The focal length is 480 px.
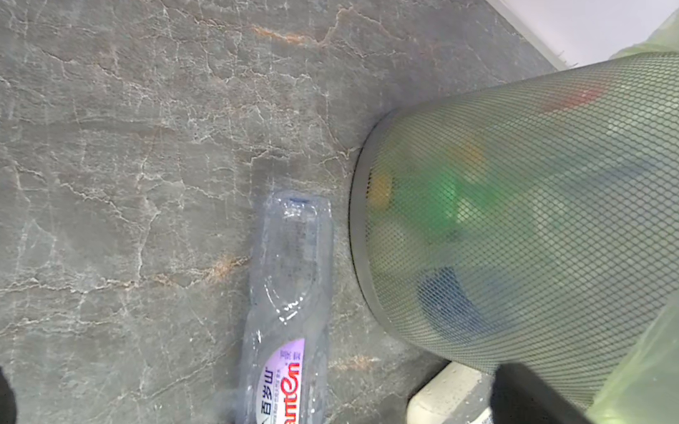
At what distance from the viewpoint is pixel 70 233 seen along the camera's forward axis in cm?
25.6

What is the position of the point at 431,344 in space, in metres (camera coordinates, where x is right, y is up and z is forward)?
(0.067, -0.095, 0.431)

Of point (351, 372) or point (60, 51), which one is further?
point (351, 372)

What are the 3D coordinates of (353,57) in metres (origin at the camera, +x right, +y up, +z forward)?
(0.011, 0.131, 0.433)

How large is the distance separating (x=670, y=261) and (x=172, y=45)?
294 mm

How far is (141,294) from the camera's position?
29.1 cm

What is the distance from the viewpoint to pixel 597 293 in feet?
1.018

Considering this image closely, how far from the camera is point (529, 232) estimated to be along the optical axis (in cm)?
34.1

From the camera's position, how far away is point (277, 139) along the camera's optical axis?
0.369 m

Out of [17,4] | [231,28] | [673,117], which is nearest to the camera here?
[17,4]

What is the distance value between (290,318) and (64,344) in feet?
0.446

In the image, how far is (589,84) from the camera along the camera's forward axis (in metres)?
0.350

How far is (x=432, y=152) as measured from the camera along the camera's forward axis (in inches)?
15.90

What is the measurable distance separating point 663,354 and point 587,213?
7.5cm

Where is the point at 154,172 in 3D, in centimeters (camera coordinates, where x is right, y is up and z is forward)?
(-11.8, 2.3, 29.3)

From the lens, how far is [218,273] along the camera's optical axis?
333mm

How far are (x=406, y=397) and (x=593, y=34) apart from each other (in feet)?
1.848

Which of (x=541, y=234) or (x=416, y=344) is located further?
(x=416, y=344)

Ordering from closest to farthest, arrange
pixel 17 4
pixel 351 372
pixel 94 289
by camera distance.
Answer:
pixel 17 4, pixel 94 289, pixel 351 372

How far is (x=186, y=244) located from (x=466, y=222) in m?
0.196

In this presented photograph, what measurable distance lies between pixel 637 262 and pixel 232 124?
0.797 feet

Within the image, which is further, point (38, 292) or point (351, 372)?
point (351, 372)

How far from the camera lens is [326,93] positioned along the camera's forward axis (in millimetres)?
409
